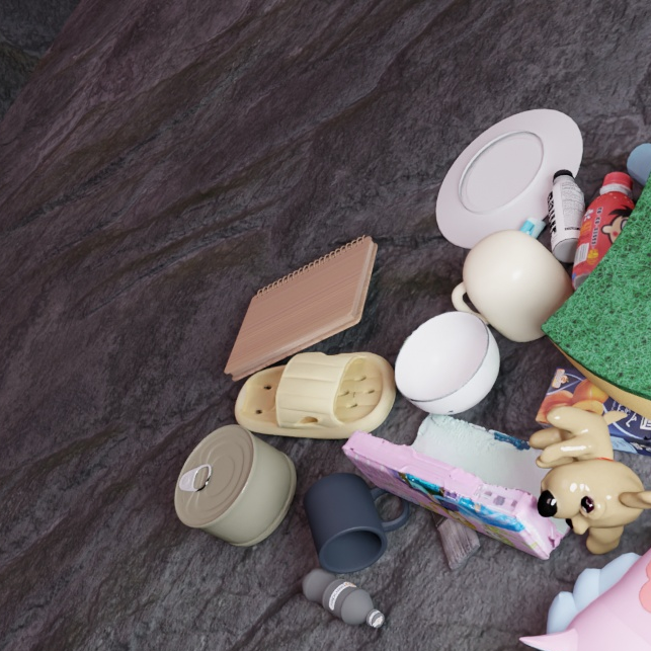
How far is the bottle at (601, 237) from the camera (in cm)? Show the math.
Edge pixels: (631, 178), (572, 283)
Real size ≈ 12.4 cm
Apparent size = √((631 - 572)² + (283 - 178)²) = 120 px
Focal length ≈ 930 px
Depth = focal length · real size / apparent size = 930 · 12.4 / 120 = 96.1 cm
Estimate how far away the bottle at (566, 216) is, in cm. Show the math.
Edge pixels: (568, 171), (562, 263)
Real size ≈ 10.1 cm
Apparent size = √((568 - 562)² + (263 - 171)²) = 92 px
Depth = focal length · real size / apparent size = 930 · 10.1 / 92 = 102.1 cm
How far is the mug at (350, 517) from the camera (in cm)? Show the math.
Edge pixels: (305, 513), (410, 513)
Real size ≈ 10.9 cm
Apparent size = 410 - 305 = 105 px
Depth = focal length · real size / apparent size = 930 · 10.9 / 105 = 96.5 cm
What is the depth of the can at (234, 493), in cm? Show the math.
Edge pixels: (186, 459), (284, 518)
Real size ≈ 13.4 cm
Apparent size = √((284 - 186)² + (518 - 459)²) = 114 px
Depth = focal length · real size / apparent size = 930 · 13.4 / 114 = 109.3 cm
